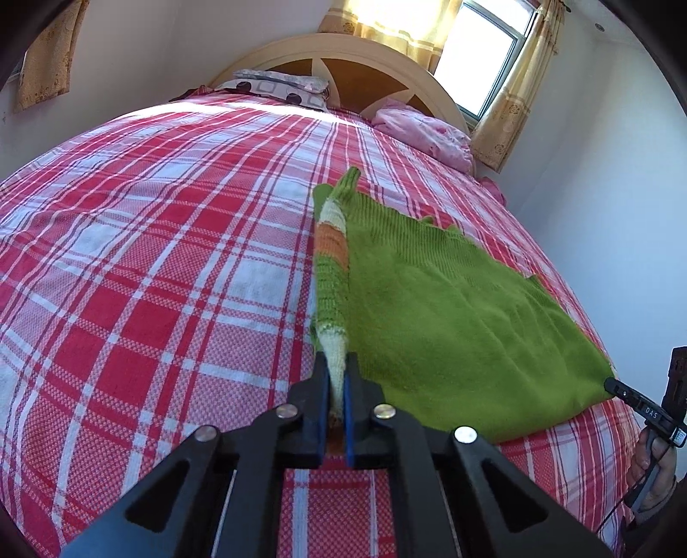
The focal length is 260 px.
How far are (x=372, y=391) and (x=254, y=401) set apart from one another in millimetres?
74

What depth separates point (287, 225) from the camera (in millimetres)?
256

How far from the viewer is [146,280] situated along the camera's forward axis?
15.4 centimetres

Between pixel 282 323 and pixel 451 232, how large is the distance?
10.89 inches

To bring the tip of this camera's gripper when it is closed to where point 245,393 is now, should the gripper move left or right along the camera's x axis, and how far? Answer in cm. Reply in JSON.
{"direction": "left", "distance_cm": 4.9}

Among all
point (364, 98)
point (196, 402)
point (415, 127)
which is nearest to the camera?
point (196, 402)

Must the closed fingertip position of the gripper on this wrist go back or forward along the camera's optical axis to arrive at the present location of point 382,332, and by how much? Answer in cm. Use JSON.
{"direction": "forward", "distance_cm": 3.4}

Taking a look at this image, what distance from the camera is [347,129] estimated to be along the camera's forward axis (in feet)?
2.782

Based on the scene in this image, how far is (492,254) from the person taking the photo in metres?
0.427

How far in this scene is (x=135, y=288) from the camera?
0.146m

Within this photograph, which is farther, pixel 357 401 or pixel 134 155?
pixel 134 155

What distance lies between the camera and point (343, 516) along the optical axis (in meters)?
0.097

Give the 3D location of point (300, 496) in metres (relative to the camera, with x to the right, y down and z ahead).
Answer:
(-0.017, 0.100, 0.100)

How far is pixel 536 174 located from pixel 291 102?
1935mm

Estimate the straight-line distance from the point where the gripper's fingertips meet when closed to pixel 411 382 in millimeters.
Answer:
53

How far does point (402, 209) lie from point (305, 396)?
371 millimetres

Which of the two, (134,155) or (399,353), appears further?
(134,155)

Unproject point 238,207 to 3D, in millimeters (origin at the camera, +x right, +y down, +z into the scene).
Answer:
(-100, -89, 250)

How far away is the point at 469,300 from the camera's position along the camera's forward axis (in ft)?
0.765

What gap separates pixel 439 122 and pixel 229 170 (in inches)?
53.57

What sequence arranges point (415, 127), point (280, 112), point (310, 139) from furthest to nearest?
point (415, 127)
point (280, 112)
point (310, 139)

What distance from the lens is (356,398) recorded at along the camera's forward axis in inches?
3.22

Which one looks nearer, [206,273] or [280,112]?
[206,273]

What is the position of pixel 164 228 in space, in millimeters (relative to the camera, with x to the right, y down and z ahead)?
(-154, -58, 195)

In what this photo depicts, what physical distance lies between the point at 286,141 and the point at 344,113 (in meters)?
1.035

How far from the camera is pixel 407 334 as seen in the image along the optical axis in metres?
0.170

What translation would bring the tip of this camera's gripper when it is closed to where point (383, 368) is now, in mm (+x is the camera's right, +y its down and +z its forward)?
(29, 10, 18)
